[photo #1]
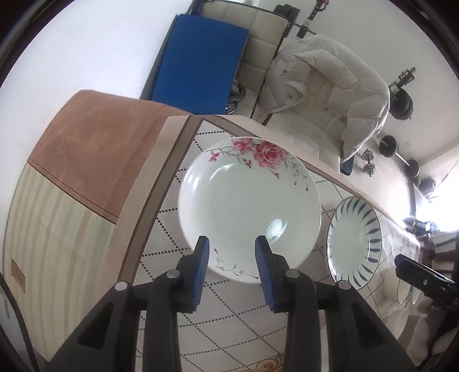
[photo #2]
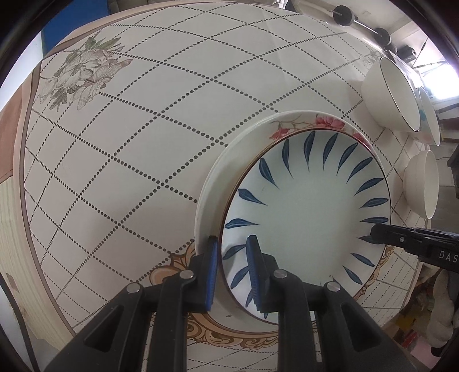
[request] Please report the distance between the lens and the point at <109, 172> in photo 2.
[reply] It's about 14.2 centimetres away.
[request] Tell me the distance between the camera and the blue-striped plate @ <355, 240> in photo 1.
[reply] Close to 28.0 centimetres.
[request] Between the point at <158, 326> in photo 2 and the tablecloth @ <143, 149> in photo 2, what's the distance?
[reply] I'd say 14.5 centimetres.
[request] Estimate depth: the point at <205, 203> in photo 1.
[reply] Around 24.7 centimetres.
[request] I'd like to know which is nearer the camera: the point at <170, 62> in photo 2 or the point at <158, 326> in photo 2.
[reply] The point at <158, 326> in photo 2 is closer to the camera.
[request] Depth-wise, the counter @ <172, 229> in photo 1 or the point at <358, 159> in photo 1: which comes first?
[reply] Looks like the counter @ <172, 229> in photo 1.
